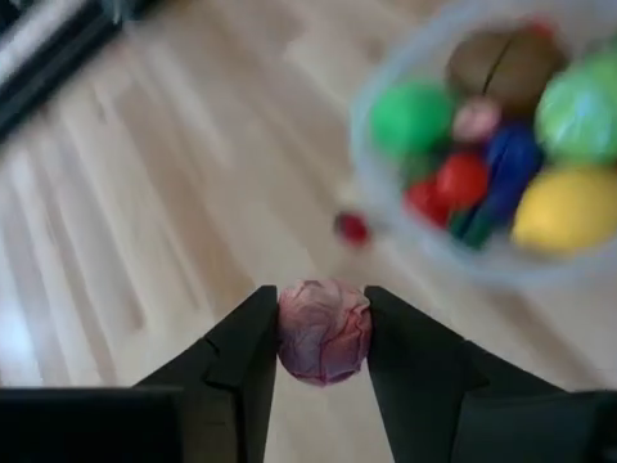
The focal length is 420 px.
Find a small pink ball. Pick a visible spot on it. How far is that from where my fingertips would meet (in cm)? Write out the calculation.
Where the fingertips would meet: pixel (328, 308), depth: about 11.0 cm
Small pink ball: pixel (325, 319), depth: about 9.0 cm
Ahead = object depth - fingertip depth = 9.0 - 11.0 = -2.0 cm
Right of the fingertips: about -0.2 cm
Down from the fingertips: about -0.1 cm
Distance = sqrt(ahead^2 + right^2 + down^2) = sqrt((-2.0)^2 + (-0.2)^2 + (-0.1)^2) = 2.0 cm
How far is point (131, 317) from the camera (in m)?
0.332
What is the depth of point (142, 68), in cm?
43.2
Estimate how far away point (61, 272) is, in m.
0.381
